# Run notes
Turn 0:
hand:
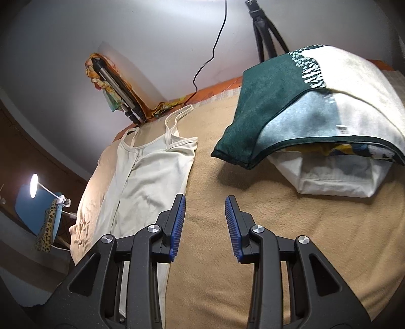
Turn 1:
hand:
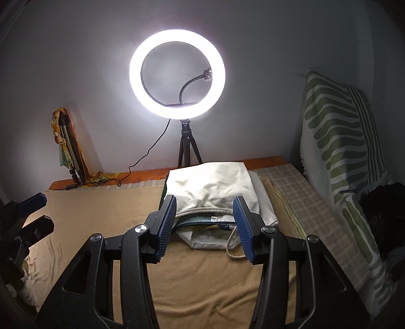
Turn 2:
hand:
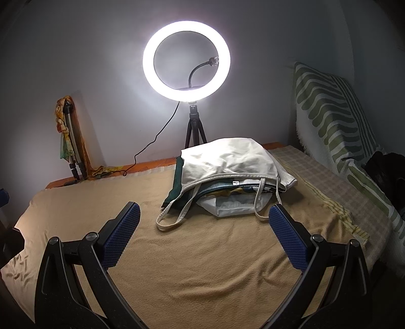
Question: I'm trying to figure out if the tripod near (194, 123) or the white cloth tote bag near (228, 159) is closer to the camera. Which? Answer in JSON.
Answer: {"result": "white cloth tote bag"}

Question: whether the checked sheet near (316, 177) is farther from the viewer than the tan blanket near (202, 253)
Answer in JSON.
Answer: {"result": true}

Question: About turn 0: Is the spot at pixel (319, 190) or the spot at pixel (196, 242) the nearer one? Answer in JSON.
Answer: {"result": "spot at pixel (319, 190)"}

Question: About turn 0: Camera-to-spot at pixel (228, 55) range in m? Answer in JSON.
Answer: {"result_m": 0.342}

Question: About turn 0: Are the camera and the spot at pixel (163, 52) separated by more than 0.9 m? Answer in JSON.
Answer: {"result": false}

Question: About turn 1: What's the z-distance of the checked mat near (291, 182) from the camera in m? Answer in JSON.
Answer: {"result_m": 0.499}

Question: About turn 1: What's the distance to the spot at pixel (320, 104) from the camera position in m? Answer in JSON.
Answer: {"result_m": 0.444}

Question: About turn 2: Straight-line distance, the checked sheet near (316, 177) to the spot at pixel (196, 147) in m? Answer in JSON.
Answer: {"result_m": 0.398}

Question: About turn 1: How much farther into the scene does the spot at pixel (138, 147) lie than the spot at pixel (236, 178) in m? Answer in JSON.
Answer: {"result_m": 0.143}

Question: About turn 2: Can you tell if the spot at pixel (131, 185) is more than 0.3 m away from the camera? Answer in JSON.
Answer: {"result": true}

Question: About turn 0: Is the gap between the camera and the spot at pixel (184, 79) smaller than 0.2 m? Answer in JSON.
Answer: {"result": false}

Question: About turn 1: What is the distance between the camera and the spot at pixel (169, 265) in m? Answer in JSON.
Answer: {"result_m": 0.279}

